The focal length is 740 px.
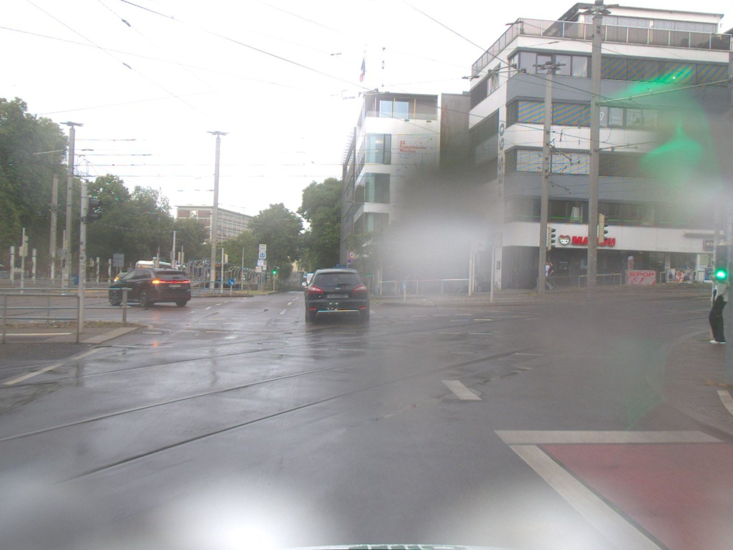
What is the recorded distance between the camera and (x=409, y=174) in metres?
61.0

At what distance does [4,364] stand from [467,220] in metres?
46.2

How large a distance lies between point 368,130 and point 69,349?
162ft

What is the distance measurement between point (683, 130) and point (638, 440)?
48.5m

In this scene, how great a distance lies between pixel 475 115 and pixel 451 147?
443 centimetres

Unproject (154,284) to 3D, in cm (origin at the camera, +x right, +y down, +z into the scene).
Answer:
(-841, 37, 2931)

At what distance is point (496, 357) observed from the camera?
13148mm

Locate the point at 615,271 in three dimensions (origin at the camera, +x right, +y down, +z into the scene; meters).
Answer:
(15.77, -0.20, 46.71)

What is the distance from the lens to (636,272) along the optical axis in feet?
153

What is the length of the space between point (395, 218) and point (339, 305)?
41734 mm

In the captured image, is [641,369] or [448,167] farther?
[448,167]

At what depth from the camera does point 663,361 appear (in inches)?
497

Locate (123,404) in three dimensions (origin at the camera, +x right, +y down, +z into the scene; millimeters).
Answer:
(-2749, 1388, 8374)

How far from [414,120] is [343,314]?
4358cm

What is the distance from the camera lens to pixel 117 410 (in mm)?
7963

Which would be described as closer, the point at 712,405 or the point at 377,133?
the point at 712,405

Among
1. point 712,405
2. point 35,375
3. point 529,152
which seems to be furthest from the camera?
point 529,152

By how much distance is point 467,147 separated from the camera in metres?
62.4

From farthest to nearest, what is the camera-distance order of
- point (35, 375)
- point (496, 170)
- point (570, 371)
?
point (496, 170)
point (570, 371)
point (35, 375)

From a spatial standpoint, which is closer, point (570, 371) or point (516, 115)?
point (570, 371)

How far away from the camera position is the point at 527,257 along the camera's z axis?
60807 mm

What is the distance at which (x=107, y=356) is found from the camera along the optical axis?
13.0 m

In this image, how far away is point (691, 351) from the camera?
44.8 ft
